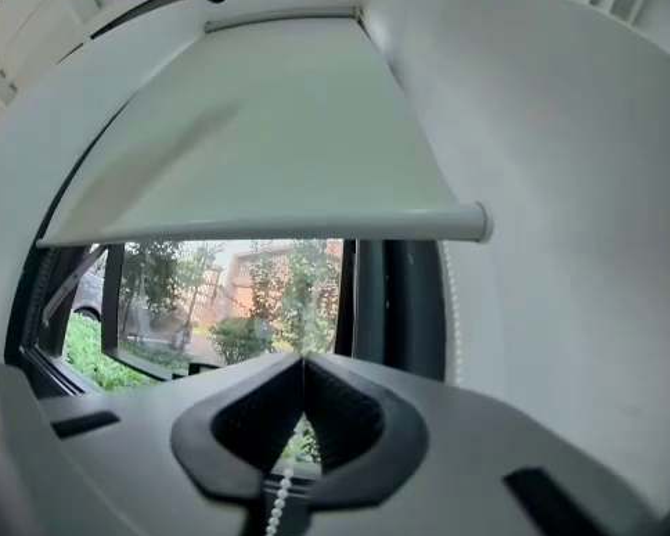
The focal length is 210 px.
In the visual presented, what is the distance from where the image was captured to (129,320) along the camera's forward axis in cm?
42.1

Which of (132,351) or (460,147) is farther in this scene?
(132,351)

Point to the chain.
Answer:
(276, 513)

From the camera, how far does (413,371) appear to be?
0.18 metres

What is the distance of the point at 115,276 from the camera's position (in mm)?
417

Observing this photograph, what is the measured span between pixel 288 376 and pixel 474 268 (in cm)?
16.1

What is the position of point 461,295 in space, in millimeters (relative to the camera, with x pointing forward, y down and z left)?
(176, 26, -113)

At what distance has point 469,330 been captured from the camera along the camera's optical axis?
0.16 meters

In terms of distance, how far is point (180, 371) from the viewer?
0.40 metres

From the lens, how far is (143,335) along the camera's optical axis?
0.42 metres

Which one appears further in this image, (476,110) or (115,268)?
(115,268)

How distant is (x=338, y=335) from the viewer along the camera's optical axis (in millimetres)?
408

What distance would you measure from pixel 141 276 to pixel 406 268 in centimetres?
65.4

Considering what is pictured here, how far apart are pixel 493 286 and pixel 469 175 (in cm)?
9.6

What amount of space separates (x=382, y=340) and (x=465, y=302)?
3.71 inches

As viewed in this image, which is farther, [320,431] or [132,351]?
[132,351]

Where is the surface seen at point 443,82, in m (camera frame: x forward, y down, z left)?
(0.170, -0.199, -0.128)

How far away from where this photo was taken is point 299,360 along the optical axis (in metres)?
0.10
